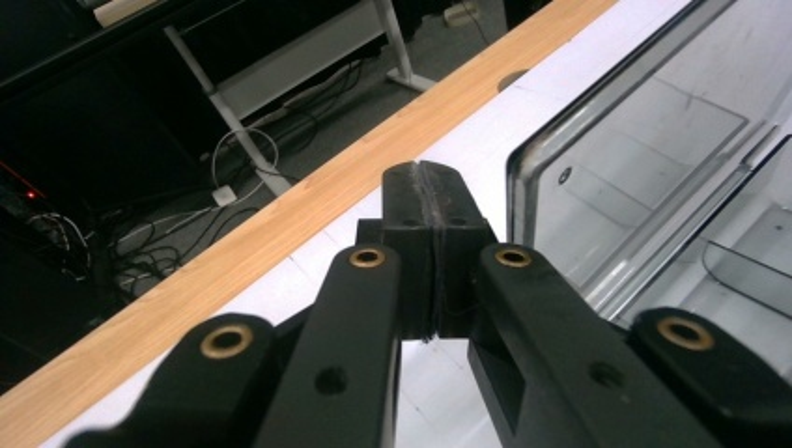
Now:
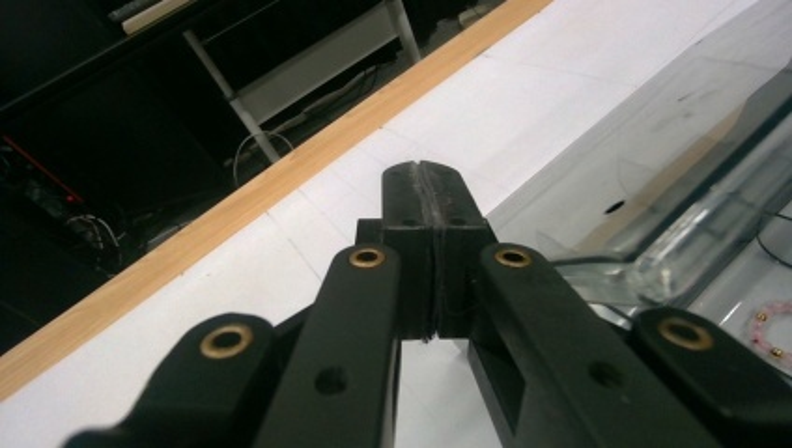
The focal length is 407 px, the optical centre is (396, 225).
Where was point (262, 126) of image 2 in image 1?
[243, 121]
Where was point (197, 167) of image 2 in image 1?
[173, 163]
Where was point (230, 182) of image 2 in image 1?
[208, 179]
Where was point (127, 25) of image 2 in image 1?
[101, 13]
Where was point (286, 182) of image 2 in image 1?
[303, 215]
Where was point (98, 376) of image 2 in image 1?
out of view
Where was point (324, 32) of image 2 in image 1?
[309, 25]
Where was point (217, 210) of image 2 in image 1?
[225, 243]
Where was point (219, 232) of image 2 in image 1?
[231, 272]
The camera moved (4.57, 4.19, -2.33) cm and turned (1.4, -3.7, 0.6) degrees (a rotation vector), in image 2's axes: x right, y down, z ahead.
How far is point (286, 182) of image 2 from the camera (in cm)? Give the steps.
Same point in image 1: (303, 215)
Lens distortion: small
Without the rotation = (303, 215) rotated by (-1.4, 3.7, -0.6) degrees = (330, 226)
Disparity in x = 330 − 286 = 44 px
Pixels from centre = 330 − 396 = -66 px
Depth = (focal length × move right − pixels from centre × move ahead) ÷ disparity = (407 × 4.57 − (-66) × (-2.33)) ÷ 44 = (1859.99 − 153.78) ÷ 44 = 1706.21 ÷ 44 = 38.8 cm
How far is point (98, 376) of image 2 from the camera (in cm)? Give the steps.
Same point in image 1: out of view, so can't triangulate
Depth by eye ≈ 26.5 cm
